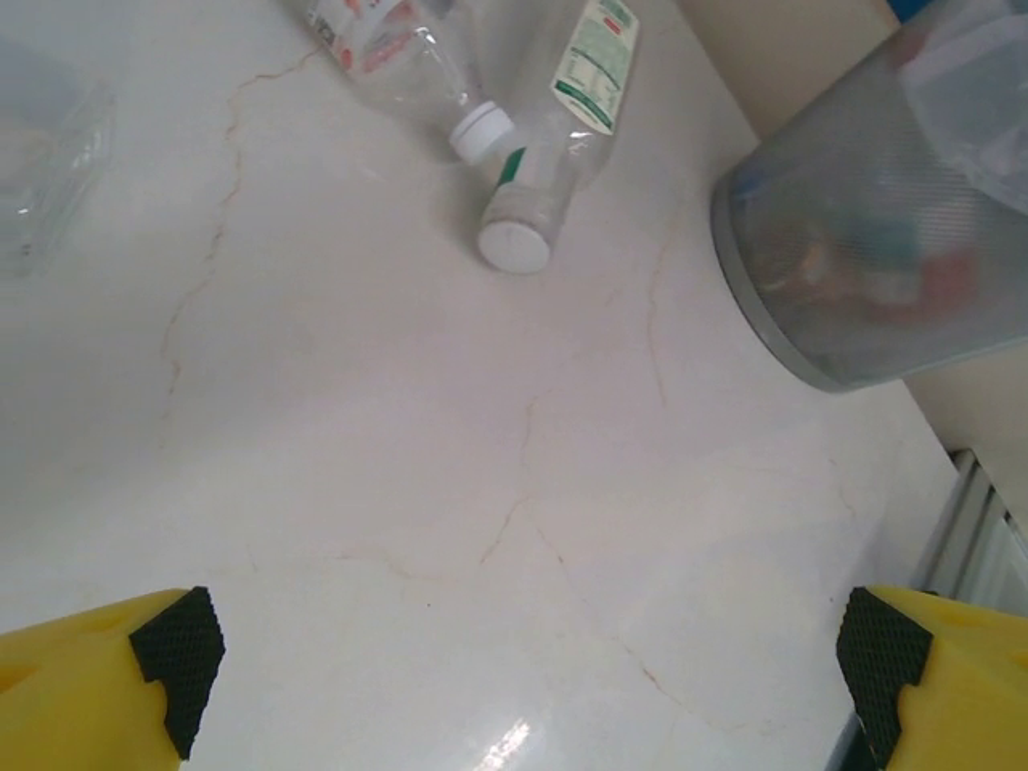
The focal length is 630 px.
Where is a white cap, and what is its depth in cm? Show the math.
Pixel: (487, 124)
Edges: (458, 154), (502, 110)
Size in pixels = √((502 - 458)² + (154 - 110)²) = 62 px
True size ≈ 3.2 cm
Depth = focal length · true size / size in pixels = 630 · 3.2 / 62 = 32.5 cm
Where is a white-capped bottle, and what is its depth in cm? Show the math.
Pixel: (572, 81)
Edges: (517, 123), (610, 147)
Size in pixels = √((610 - 517)² + (147 - 123)²) = 96 px
True size ≈ 5.4 cm
Depth = focal length · true size / size in pixels = 630 · 5.4 / 96 = 35.4 cm
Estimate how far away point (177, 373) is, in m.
0.238
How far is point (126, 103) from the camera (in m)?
0.263
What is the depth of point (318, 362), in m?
0.272
